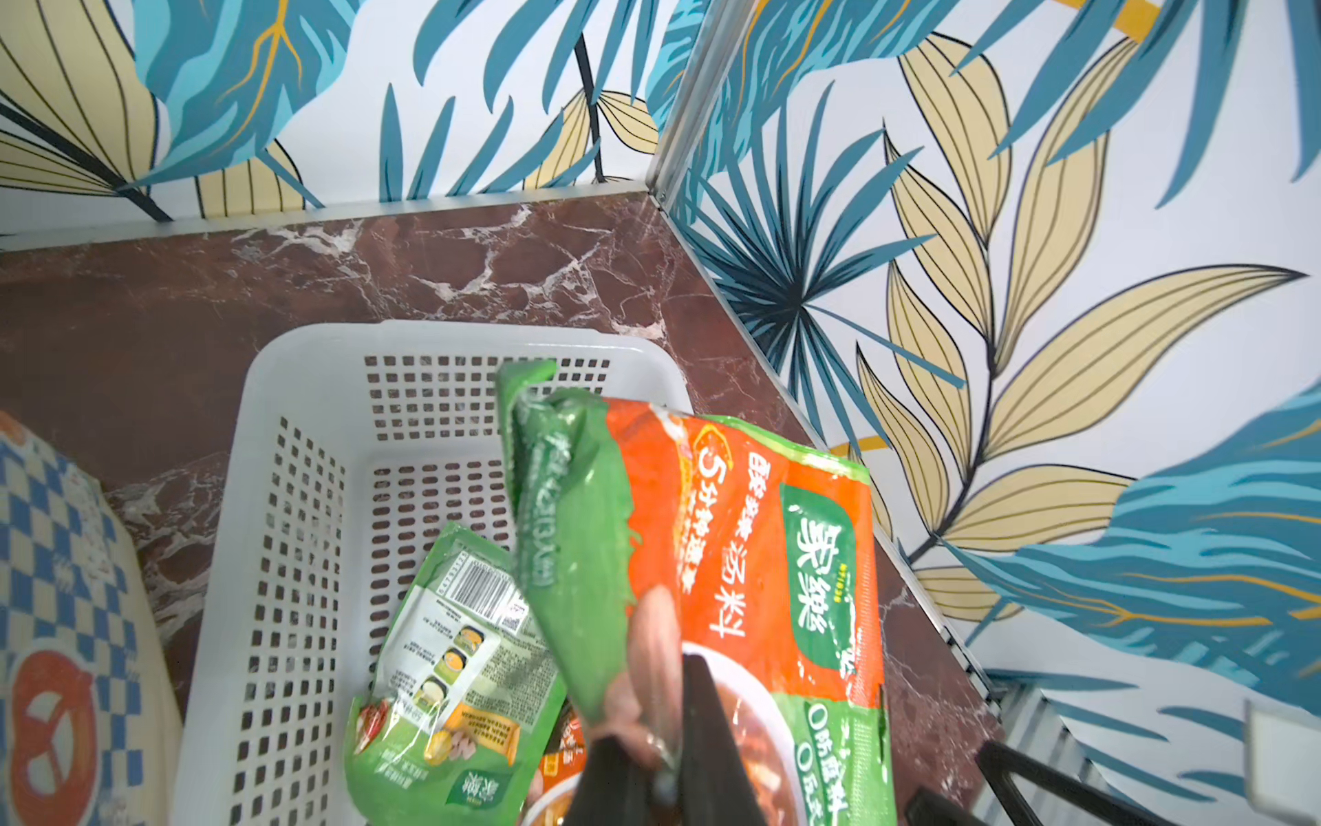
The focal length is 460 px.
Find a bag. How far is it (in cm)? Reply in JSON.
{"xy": [447, 735], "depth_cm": 27.6}
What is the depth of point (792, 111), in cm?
50.5
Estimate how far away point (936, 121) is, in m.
0.404
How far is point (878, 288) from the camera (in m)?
0.487
